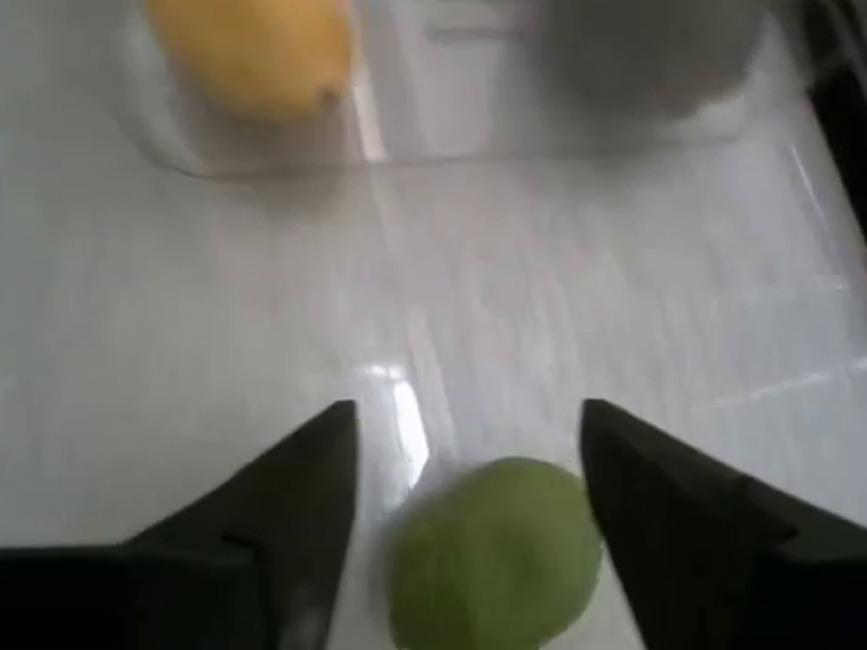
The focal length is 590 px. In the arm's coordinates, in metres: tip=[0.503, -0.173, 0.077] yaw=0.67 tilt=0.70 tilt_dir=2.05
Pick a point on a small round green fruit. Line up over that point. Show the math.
Small round green fruit: at (497, 549)
Spot straight below the gripper: (414, 466)
Gap right in the image ~ 0.013 m
Gap up in the image ~ -0.022 m
Image right, in the arm's axes = (cos(yaw), sin(yaw)) = (cos(0.67), sin(0.67)) = (0.784, 0.621)
Image up, in the arm's axes = (-sin(yaw), cos(yaw)) = (-0.621, 0.784)
Move = gap right * image right + gap up * image up = 0.013 * (0.784, 0.621) + (-0.022) * (-0.621, 0.784) = (0.024, -0.009) m
New position = tip + move = (0.503, -0.173) + (0.024, -0.009) = (0.527, -0.182) m
Distance to move = sqrt(0.024**2 + (-0.009)**2) = 0.026 m
Already lined up (within 0.02 m)? 0.026 >= 0.02, so no
